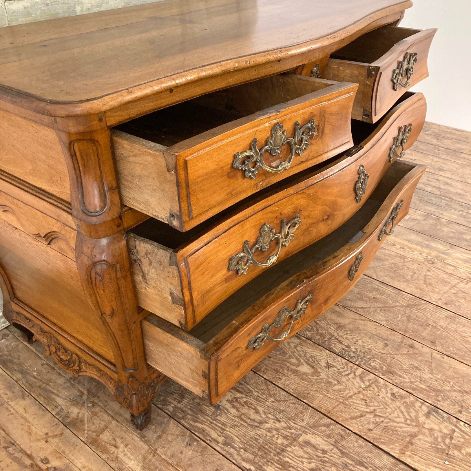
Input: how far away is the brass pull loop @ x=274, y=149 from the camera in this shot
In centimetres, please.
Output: The camera is separated from the brass pull loop @ x=274, y=149 by 156.7 cm.
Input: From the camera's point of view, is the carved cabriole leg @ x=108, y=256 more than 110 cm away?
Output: Yes
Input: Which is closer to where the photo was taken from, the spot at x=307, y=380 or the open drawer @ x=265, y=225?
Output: Between the open drawer @ x=265, y=225 and the spot at x=307, y=380, the nearer to the camera turns out to be the open drawer @ x=265, y=225.
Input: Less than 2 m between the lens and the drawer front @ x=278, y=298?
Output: Yes
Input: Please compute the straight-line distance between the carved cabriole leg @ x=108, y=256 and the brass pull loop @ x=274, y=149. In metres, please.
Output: The straight-line distance between the carved cabriole leg @ x=108, y=256 and the brass pull loop @ x=274, y=149 is 0.411 m.
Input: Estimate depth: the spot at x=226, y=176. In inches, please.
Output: The spot at x=226, y=176 sits 58.7 in from the camera.
